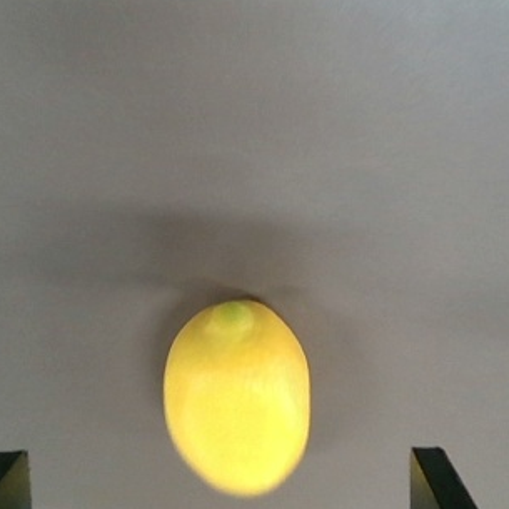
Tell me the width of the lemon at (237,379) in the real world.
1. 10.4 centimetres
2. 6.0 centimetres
2
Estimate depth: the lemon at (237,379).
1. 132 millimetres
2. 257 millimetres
2
